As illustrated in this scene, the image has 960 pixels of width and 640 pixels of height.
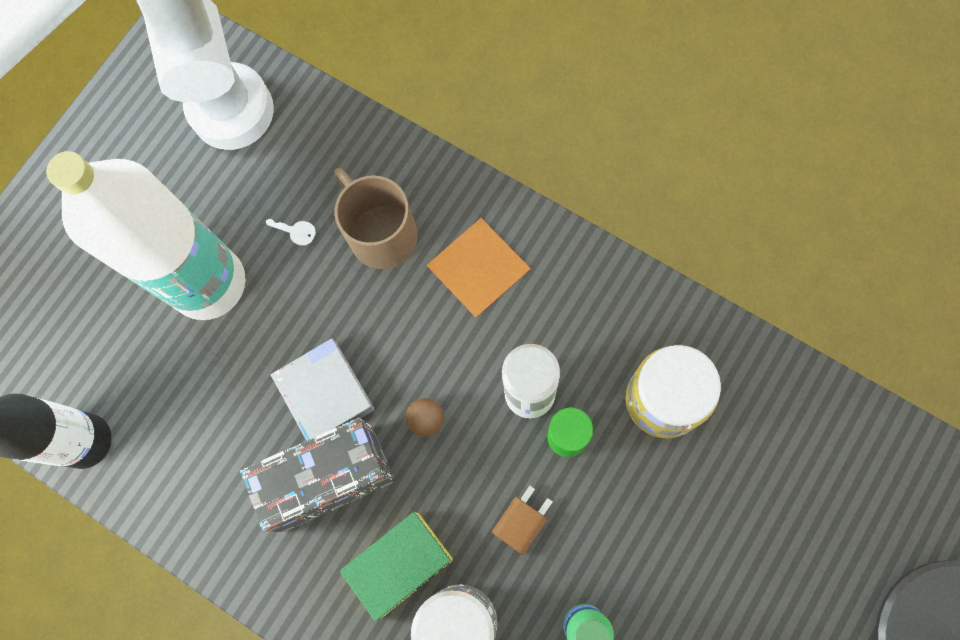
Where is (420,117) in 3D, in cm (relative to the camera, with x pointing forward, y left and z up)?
(203.0, 13.9, 47.1)

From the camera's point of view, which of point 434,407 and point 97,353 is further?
point 97,353

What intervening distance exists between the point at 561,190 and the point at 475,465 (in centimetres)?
115.9

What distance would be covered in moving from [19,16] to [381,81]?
4.460 ft

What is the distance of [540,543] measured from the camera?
89.4 cm

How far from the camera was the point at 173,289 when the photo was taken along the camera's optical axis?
33.69 inches

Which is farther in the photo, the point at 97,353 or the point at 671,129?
the point at 671,129

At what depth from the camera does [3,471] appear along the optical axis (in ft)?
6.160

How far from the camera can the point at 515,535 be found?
880 mm

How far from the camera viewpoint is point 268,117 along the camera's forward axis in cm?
101.0

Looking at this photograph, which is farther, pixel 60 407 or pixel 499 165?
pixel 499 165

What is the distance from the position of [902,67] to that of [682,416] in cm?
156.5

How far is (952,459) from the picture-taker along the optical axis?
894mm

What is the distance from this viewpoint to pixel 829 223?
1919mm

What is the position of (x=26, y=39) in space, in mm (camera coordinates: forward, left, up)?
(764, 397, 246)

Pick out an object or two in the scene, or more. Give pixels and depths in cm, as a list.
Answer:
- box (322, 390): 91.6 cm
- tile (478, 267): 96.6 cm

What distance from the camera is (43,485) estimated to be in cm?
186.6

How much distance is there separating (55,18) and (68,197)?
0.571 ft
